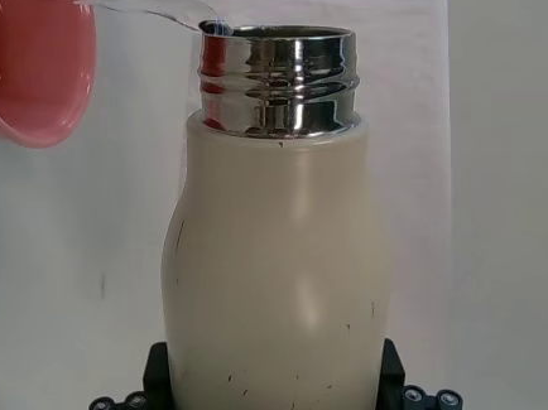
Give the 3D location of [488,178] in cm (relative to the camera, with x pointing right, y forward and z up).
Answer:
(32.2, 76.2, 4.0)

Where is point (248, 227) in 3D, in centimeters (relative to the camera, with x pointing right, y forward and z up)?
(-0.6, 12.2, -0.6)

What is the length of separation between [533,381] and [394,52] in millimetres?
518

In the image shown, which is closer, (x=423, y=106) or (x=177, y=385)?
(x=177, y=385)

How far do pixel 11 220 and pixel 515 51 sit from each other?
0.69m

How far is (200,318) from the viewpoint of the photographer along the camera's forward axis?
13.4cm

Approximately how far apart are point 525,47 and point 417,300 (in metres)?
0.40

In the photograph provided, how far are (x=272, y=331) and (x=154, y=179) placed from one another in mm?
367

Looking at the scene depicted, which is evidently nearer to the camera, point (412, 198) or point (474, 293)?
point (412, 198)

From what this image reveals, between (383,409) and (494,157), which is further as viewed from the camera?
(494,157)

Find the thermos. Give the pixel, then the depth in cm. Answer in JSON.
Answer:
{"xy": [274, 289], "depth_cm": 12.5}

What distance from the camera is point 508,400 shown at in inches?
29.22

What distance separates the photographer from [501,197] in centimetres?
76.7

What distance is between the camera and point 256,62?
0.372 feet

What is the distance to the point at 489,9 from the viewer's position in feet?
2.27

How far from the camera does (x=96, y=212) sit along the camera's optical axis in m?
0.35

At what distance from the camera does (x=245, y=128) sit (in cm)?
11.8

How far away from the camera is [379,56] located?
24.08 inches
